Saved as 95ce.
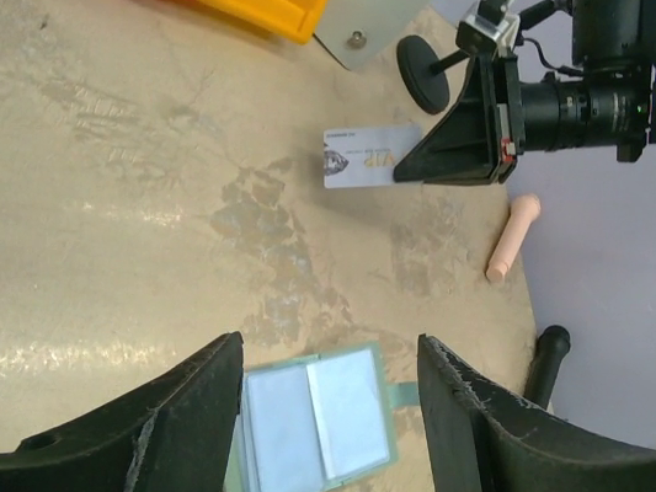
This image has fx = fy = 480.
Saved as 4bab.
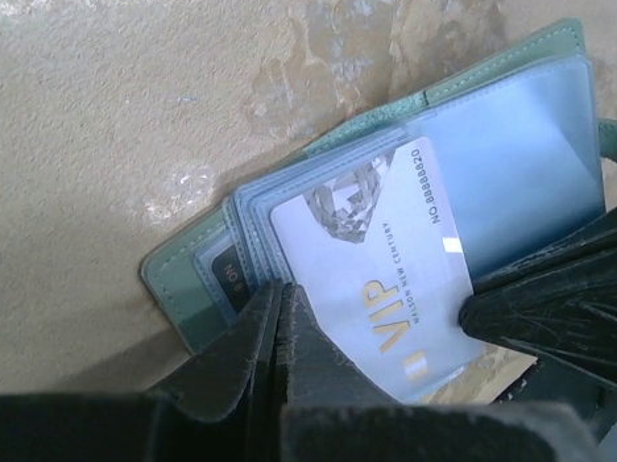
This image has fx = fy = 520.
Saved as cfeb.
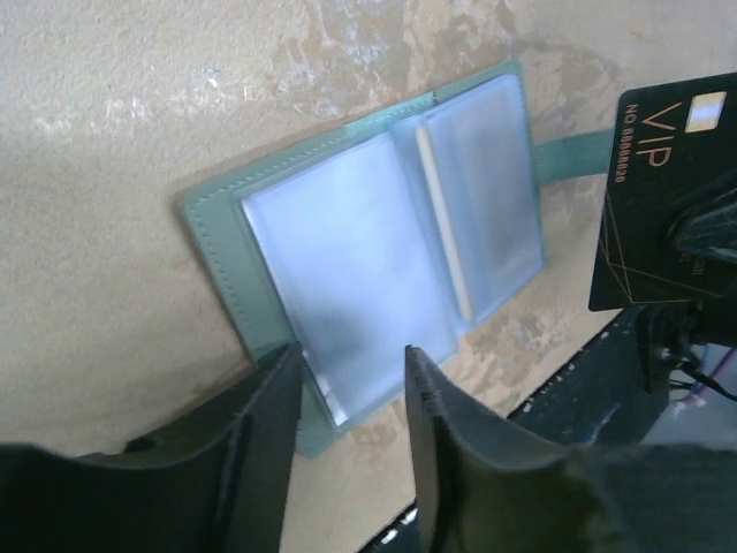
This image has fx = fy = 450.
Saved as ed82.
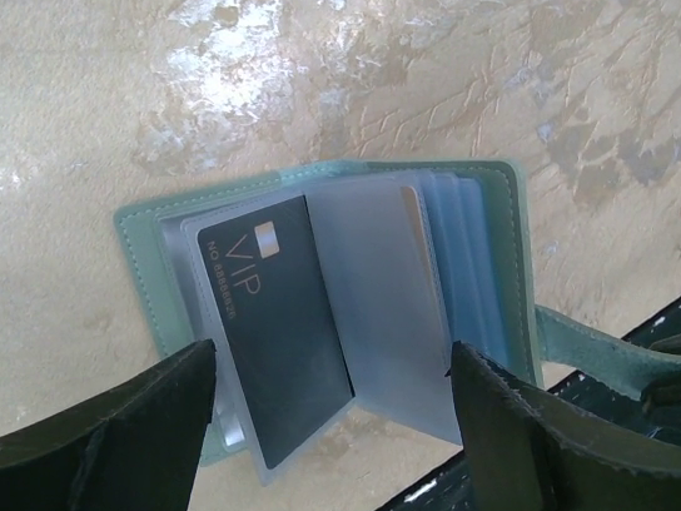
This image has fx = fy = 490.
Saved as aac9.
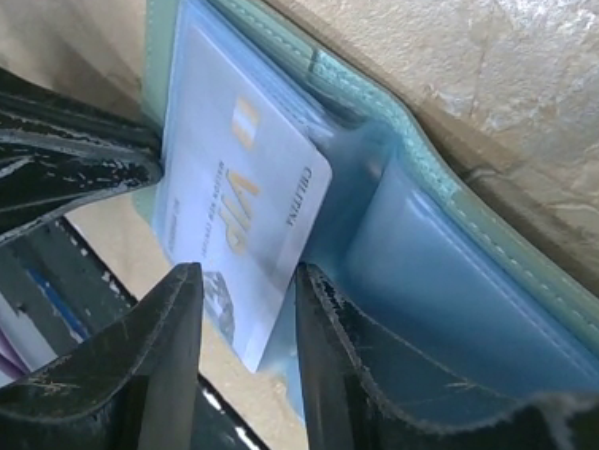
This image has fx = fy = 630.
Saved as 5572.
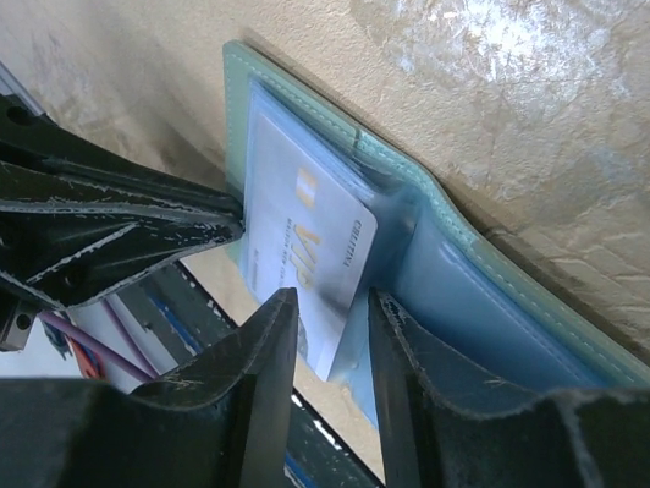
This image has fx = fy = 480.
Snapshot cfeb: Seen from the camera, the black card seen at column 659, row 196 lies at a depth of 14.7 centimetres.
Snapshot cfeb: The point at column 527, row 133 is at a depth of 20.2 centimetres.
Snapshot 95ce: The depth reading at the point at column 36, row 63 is 29.4 centimetres.
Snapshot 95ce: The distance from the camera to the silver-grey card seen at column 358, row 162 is 41.5 centimetres.
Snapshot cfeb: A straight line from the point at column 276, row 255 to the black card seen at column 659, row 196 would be 12.6 centimetres long.
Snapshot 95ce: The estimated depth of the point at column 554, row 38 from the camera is 82.4 centimetres.
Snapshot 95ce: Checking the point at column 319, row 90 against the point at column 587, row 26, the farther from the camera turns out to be the point at column 319, row 90.
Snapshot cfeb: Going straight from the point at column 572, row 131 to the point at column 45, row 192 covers 23.6 centimetres.
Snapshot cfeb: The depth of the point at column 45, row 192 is 10.5 centimetres.
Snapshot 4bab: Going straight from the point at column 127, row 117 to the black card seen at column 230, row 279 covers 5.2 centimetres.
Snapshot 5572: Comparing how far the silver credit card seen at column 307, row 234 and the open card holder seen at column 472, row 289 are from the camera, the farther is the silver credit card.
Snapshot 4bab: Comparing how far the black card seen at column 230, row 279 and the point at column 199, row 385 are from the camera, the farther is the black card seen at column 230, row 279.
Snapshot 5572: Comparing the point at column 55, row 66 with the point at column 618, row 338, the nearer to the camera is the point at column 618, row 338.
